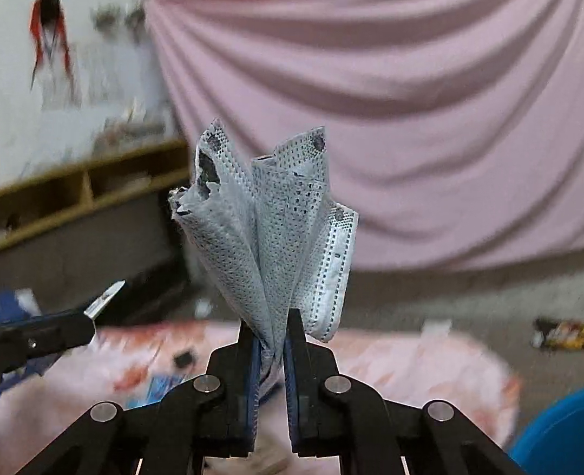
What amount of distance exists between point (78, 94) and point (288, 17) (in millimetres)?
884

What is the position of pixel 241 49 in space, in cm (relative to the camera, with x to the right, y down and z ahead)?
(-16.2, -63.6, 98.7)

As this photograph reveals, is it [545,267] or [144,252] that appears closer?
[545,267]

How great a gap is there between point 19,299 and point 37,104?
102.5cm

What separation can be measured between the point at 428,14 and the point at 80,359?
1.054 m

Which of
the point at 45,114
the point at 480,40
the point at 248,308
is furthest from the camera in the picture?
the point at 45,114

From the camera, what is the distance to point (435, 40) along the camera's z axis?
742mm

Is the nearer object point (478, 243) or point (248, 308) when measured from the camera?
point (248, 308)

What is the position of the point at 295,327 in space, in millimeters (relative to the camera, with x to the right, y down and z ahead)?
(1, 28, 102)

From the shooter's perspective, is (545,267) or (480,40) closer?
(480,40)

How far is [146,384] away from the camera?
0.275 meters

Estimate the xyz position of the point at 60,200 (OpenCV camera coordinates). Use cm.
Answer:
(-76.7, -12.4, 91.1)

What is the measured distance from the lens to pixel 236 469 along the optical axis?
18.4cm

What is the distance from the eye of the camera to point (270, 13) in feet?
2.930

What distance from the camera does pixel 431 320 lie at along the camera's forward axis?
1.050m

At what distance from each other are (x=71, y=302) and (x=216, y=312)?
1.984 feet

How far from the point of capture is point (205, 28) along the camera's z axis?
39.55 inches

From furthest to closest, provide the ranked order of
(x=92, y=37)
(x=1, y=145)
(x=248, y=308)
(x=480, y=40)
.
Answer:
(x=92, y=37)
(x=1, y=145)
(x=480, y=40)
(x=248, y=308)

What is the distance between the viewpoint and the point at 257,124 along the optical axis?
103.5 centimetres

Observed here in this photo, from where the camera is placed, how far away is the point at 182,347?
325 mm

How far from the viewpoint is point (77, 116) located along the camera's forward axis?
1067mm

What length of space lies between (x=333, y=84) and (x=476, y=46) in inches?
17.41

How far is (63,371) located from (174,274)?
1298 millimetres
